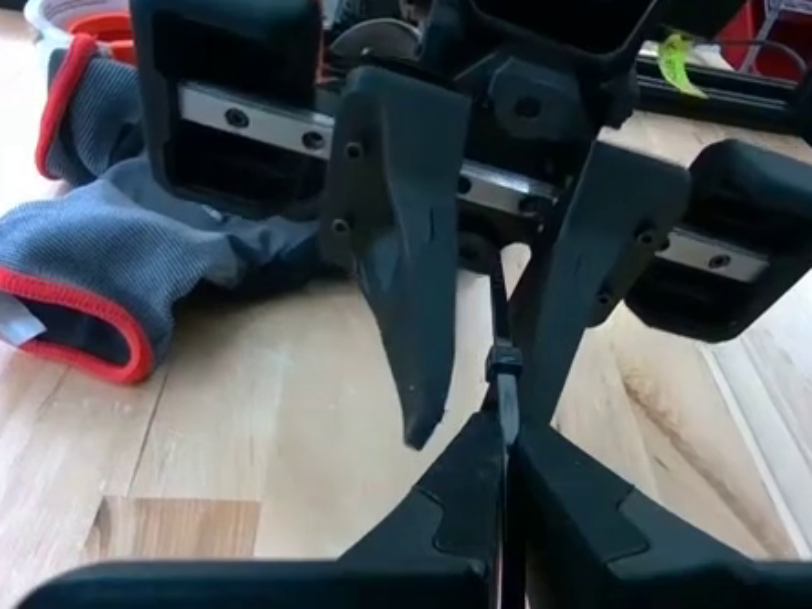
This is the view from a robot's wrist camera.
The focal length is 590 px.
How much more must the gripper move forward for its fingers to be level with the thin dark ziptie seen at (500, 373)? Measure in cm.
Estimated 2 centimetres.
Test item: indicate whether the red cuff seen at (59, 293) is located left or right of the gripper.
From what I can see, left.
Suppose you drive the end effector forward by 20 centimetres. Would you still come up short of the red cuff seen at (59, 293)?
no
